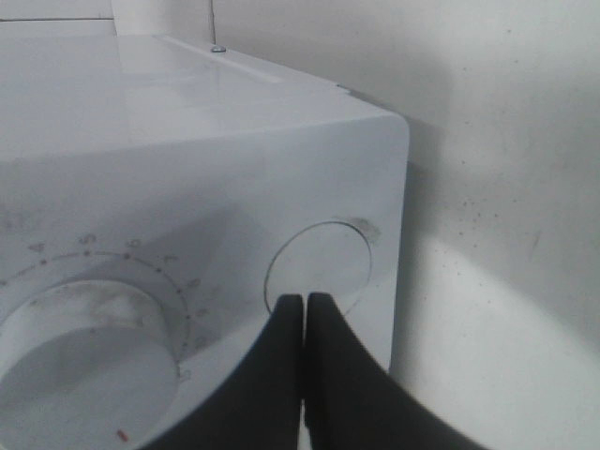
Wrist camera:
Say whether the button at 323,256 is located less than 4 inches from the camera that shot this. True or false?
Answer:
false
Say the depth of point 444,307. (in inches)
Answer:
6.2
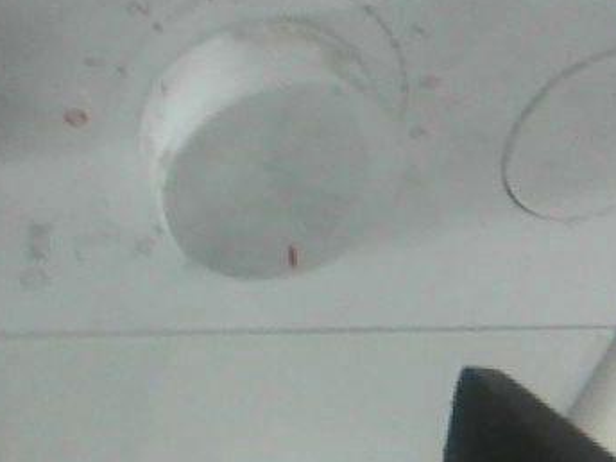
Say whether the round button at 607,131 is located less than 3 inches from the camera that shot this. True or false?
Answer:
false
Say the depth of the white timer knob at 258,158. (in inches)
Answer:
4.9
